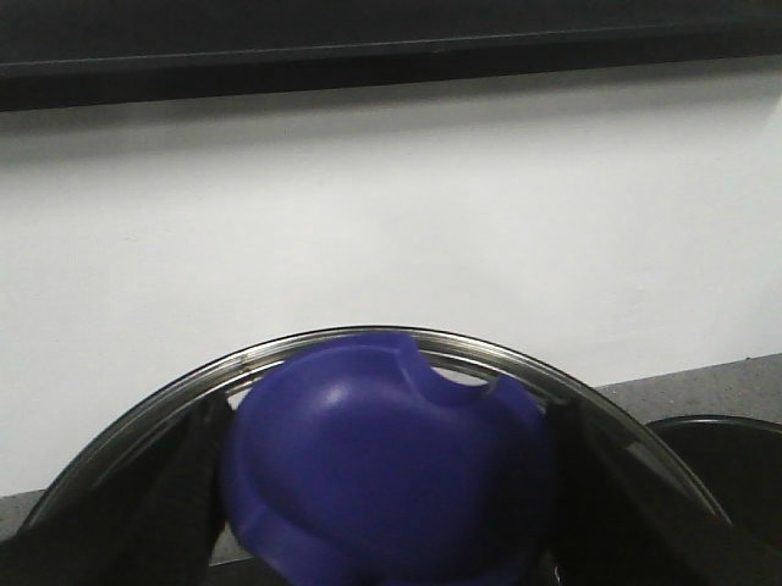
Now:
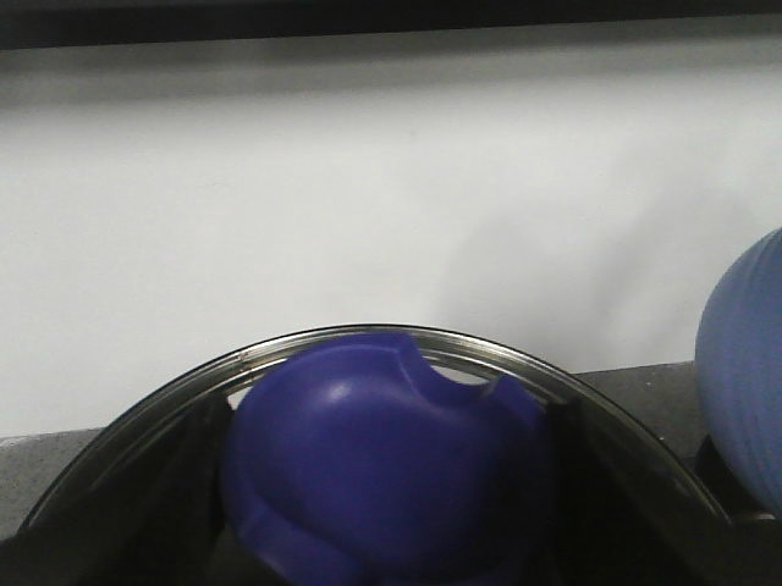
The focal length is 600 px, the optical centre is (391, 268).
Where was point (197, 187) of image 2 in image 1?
[102, 244]
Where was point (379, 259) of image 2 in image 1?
[295, 305]
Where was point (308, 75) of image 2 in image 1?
[209, 131]
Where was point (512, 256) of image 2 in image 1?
[426, 295]
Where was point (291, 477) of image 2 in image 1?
on the gripper
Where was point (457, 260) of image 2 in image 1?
[373, 301]
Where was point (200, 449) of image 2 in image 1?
on the gripper
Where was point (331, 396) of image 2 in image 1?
moved
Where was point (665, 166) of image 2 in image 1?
[561, 204]
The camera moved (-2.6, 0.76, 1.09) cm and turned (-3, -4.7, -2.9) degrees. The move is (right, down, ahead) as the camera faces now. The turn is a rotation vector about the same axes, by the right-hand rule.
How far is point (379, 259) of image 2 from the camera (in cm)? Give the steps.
Match in image 1: (295, 305)
Lens distortion: small
Without the rotation = (295, 305) rotated by (3, 4.7, 2.9) degrees = (344, 270)
Shift in x = 344 - 379 = -35 px
Pixels from centre = 344 - 391 = -47 px
Depth = (focal length * move right - pixels from centre * move ahead) / shift = (600 * (-2.6) - (-47) * 1.09) / (-35) = (-1560 - (-51.23)) / (-35) = -1508.77 / (-35) = 43.1 cm
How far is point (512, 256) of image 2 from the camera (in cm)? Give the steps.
Match in image 1: (426, 295)
Lens distortion: small
Without the rotation = (426, 295) rotated by (3, 4.7, 2.9) degrees = (475, 267)
Shift in x = 475 - 512 = -37 px
Pixels from centre = 475 - 391 = 84 px
Depth = (focal length * move right - pixels from centre * move ahead) / shift = (600 * (-2.6) - 84 * 1.09) / (-37) = (-1560 - 91.56) / (-37) = -1651.56 / (-37) = 44.6 cm
